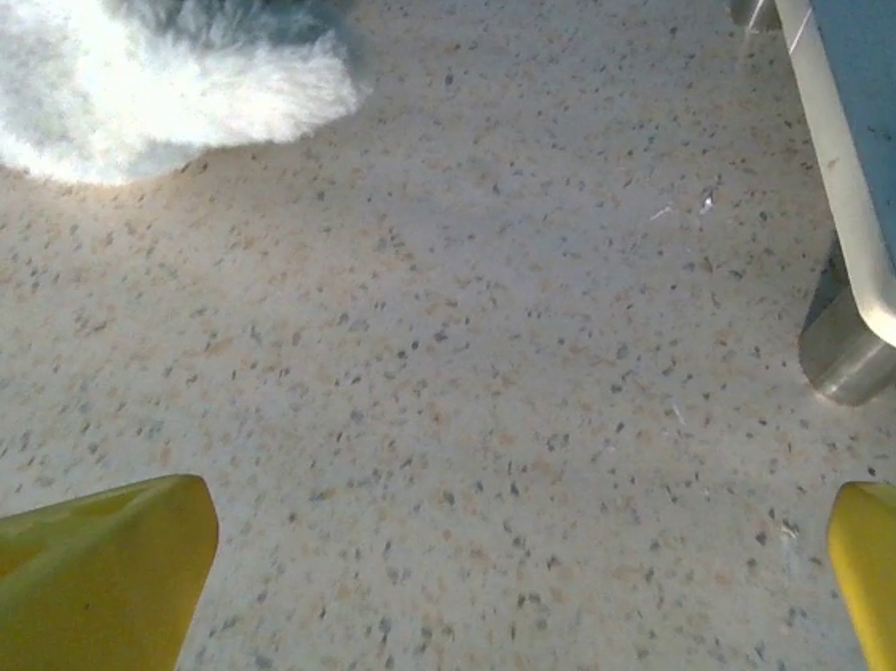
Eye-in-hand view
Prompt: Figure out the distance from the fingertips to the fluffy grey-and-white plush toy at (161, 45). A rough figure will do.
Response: around 0.14 m

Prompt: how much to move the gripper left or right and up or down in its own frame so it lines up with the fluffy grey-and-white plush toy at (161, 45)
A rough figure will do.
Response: 0.09 m to the left, 0.06 m up

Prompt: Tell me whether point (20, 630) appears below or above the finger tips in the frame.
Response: below

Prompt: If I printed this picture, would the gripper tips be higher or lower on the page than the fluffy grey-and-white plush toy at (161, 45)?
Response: lower

